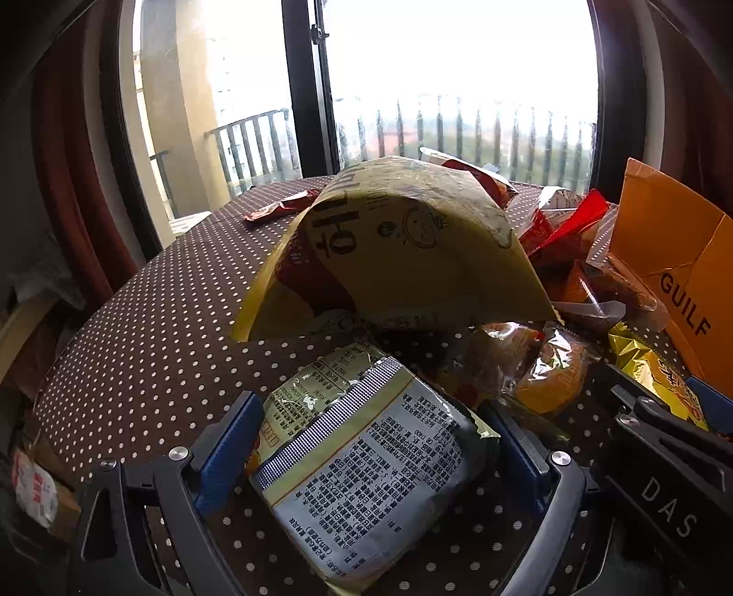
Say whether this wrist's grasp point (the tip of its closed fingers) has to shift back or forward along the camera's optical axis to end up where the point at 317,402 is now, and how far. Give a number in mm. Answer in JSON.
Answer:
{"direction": "back", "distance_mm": 28}

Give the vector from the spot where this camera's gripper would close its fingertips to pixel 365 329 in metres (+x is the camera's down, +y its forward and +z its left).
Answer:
(-0.028, 0.041, 0.003)

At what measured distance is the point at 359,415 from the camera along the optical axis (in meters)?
0.10

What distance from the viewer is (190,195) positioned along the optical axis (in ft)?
6.88

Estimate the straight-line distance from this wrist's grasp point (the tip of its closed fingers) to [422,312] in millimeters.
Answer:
46

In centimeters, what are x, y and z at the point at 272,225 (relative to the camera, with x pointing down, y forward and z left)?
(-11.5, 32.8, 12.3)

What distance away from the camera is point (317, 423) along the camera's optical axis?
0.312ft

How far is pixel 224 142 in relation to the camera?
6.373ft

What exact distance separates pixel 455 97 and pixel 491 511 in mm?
2135

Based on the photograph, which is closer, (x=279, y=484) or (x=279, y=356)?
(x=279, y=484)

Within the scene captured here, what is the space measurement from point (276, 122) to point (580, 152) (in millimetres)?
2395

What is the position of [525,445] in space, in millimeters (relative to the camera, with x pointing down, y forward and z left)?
(41, 75, -50)

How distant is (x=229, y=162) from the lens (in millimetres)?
2074

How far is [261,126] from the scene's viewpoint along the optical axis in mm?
1839

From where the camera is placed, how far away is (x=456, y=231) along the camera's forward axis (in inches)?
4.57

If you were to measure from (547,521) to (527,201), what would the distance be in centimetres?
43.3

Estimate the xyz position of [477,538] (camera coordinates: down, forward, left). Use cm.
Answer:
(8.7, 8.1, -4.2)

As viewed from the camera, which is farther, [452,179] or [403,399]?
[452,179]

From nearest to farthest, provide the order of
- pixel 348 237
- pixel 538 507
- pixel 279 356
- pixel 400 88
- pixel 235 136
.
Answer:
1. pixel 538 507
2. pixel 348 237
3. pixel 279 356
4. pixel 400 88
5. pixel 235 136

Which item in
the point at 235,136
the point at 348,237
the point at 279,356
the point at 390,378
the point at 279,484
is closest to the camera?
the point at 279,484

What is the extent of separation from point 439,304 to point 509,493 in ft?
0.31

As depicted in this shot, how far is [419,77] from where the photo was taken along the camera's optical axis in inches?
54.41

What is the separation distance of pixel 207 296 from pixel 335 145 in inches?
23.17

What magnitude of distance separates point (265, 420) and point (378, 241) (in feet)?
0.30

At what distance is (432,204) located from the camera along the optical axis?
0.382ft

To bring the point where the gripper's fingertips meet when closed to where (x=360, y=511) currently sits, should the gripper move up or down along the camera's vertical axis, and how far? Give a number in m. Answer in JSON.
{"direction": "down", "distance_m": 0.025}

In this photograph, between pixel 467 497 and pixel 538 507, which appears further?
pixel 467 497
